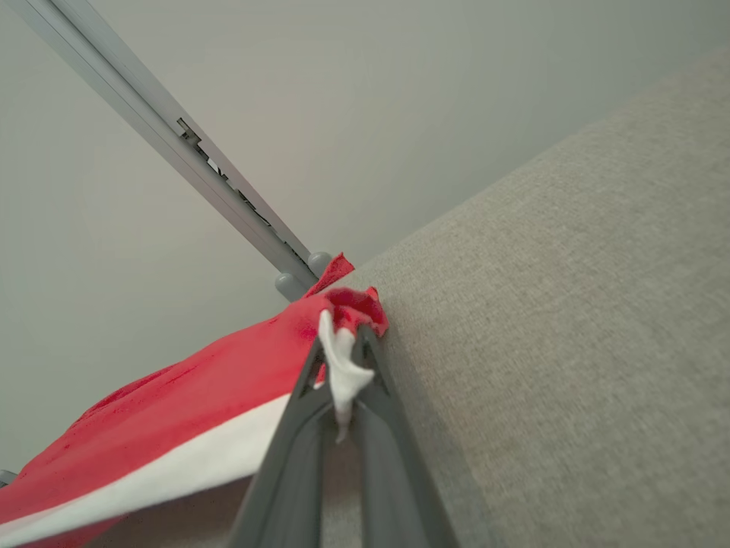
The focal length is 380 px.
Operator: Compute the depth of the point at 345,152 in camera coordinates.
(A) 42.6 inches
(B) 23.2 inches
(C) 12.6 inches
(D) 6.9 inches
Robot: B
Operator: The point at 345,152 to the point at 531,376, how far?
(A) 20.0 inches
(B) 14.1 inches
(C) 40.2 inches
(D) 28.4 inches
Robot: A
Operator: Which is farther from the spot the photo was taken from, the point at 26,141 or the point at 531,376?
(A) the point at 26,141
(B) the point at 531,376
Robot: A
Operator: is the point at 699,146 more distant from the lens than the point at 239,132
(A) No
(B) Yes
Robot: A
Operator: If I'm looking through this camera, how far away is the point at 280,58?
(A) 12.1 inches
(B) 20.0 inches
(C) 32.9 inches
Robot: B
